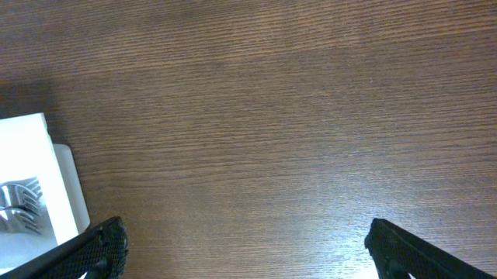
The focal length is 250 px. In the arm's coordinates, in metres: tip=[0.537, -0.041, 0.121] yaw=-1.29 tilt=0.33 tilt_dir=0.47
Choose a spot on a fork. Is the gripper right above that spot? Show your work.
Fork: at (18, 222)
Spot straight below the gripper: (256, 163)
Error right in the picture ~ -0.222 m
Error up in the picture ~ -0.059 m
Picture right, in the arm's axes = (cos(yaw), sin(yaw)) = (cos(-1.29), sin(-1.29)) = (0.277, -0.961)
Picture up, in the arm's axes = (-sin(yaw), cos(yaw)) = (0.961, 0.277)
Move = error right * picture right + error up * picture up = -0.222 * (0.277, -0.961) + (-0.059) * (0.961, 0.277) = (-0.118, 0.197) m
New position = tip + move = (0.537, -0.041) + (-0.118, 0.197) = (0.419, 0.156) m
Length of the move = sqrt((-0.118)**2 + 0.197**2) = 0.230 m
Lined up (within 0.02 m)? 0.230 >= 0.02, so no
